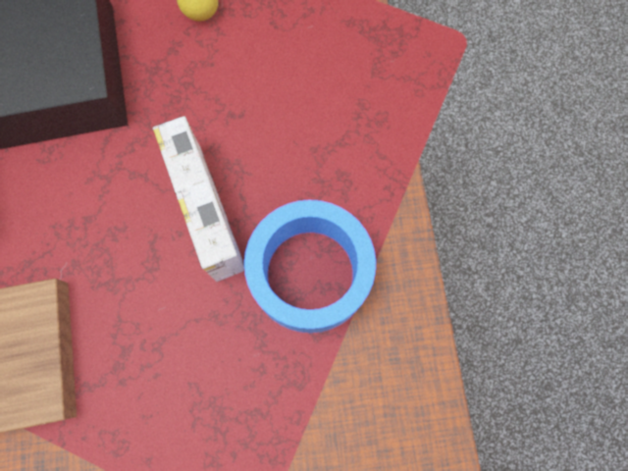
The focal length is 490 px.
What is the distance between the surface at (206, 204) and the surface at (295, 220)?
2.9 inches
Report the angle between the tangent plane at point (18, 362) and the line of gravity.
90°
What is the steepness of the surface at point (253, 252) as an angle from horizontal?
0°
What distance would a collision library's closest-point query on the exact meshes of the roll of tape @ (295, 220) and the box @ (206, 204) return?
0.2 inches
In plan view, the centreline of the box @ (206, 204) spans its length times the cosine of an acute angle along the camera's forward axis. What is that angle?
24°
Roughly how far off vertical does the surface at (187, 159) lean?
90°
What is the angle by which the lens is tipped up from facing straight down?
15°
